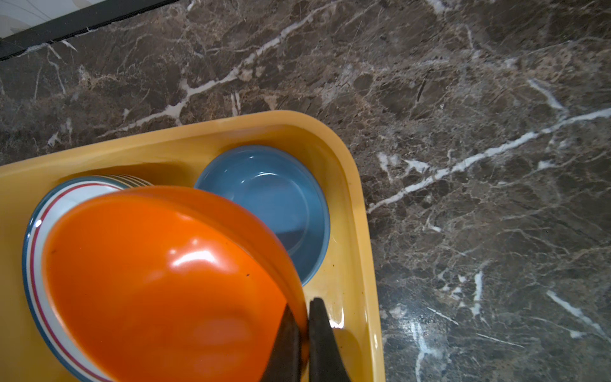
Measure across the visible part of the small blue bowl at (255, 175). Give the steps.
Physical size ≈ 10.5 cm
Opposite edges: (223, 153), (327, 247)
Size in the image = √((327 − 223)² + (247 − 153)²) = 140 px
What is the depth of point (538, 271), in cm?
18.3
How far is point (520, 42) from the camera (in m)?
0.169
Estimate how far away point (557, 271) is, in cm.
18.1
